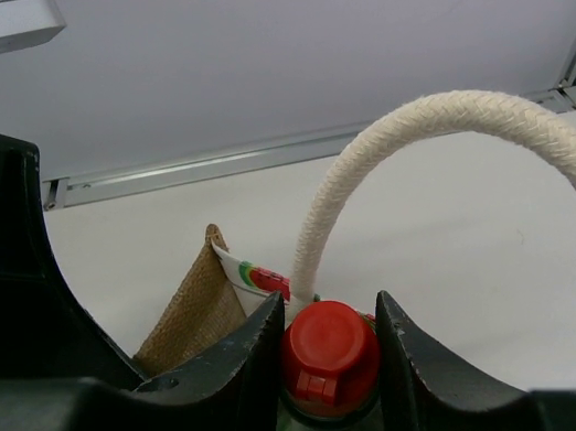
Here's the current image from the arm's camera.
Query: will need to grip the red cap seen at x=328, y=345, how wide is it
(Unit: cm)
Result: 2.7
Query: Tell me how far into the scene the red cap seen at x=328, y=345 sits, measured from the camera. (Unit: cm)
Result: 11.5
